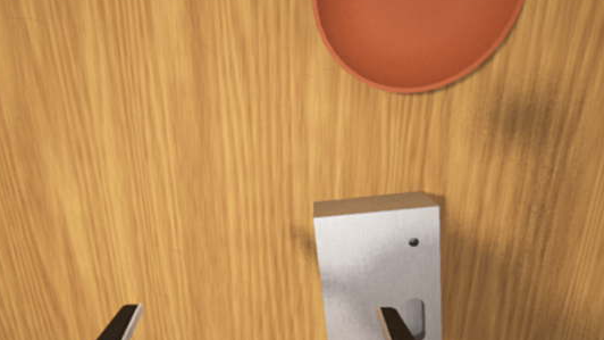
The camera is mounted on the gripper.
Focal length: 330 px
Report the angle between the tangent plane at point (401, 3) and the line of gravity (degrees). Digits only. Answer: 90
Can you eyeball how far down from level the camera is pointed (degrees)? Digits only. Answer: 80
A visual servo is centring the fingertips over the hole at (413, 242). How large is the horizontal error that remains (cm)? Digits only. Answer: 9
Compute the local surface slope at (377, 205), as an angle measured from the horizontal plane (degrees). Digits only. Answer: 90
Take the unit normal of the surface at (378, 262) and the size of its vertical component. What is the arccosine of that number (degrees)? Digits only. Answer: 0
